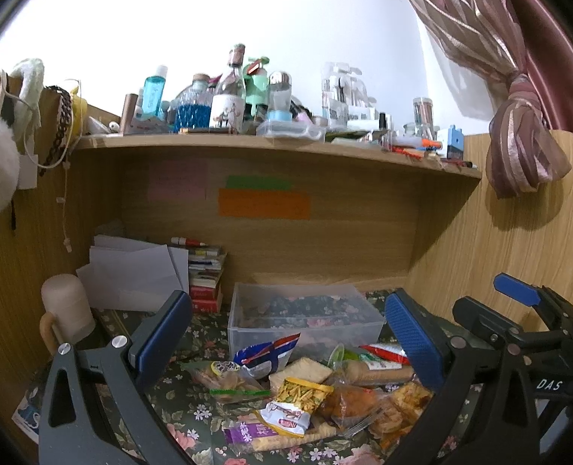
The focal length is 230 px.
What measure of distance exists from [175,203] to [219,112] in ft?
0.876

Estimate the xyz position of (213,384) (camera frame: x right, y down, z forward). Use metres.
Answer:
(-0.086, 0.180, 0.221)

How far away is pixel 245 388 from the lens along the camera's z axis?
0.759 feet

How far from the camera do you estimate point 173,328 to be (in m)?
0.082

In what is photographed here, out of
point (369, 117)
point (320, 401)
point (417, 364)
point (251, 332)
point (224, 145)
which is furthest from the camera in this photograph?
point (369, 117)

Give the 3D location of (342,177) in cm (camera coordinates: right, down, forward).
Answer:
(13.1, -12.7, 51.8)

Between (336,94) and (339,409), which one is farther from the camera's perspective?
(336,94)

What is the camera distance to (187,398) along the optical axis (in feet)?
0.721

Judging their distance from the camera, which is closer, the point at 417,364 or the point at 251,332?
the point at 417,364

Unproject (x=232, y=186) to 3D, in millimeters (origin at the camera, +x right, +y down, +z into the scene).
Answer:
(-118, -100, 491)

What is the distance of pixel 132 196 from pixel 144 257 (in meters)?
0.195

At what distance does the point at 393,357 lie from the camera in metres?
0.278

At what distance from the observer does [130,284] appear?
353 mm

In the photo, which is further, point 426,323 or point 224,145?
point 224,145

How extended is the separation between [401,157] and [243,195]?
1.086 feet

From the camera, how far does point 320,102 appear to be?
19.19 inches

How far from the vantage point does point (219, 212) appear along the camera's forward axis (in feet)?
1.642

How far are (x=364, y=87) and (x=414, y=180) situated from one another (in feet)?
0.903

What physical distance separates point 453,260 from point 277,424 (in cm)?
47.9

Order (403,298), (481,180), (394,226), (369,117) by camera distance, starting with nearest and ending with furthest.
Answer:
1. (403,298)
2. (481,180)
3. (369,117)
4. (394,226)

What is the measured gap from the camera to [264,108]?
1.157ft

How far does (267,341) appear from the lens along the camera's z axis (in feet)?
1.036

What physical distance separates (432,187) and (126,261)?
2.302 ft
